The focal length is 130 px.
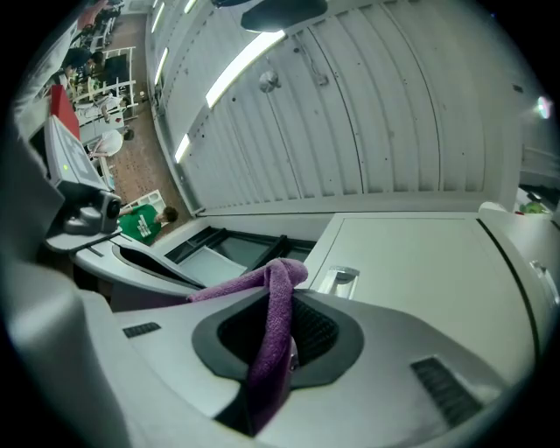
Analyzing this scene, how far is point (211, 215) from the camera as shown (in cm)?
286.8

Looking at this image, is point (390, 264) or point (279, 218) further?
point (279, 218)

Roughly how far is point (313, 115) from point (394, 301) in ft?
4.706

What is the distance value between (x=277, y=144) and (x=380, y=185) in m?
1.160

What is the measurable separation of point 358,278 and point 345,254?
0.166 ft

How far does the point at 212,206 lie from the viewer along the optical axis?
319.7 centimetres

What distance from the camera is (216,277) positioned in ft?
4.805

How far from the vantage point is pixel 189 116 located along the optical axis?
6.009ft

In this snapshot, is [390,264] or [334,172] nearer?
[390,264]

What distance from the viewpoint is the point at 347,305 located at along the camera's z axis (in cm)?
6.5

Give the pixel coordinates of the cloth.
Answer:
[275, 329]

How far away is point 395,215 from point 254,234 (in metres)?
1.974

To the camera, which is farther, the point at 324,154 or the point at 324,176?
the point at 324,176

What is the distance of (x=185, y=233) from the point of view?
2.785 meters

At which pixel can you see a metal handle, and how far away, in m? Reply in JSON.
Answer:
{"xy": [342, 278], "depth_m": 0.155}

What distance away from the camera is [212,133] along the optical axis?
6.181 ft

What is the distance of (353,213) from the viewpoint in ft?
0.946

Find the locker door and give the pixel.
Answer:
(421,262)

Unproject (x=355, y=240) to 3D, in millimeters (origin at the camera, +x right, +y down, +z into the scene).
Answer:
(130, 32, 212)

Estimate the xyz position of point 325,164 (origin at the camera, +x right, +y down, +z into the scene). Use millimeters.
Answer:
(446, -581, 1224)
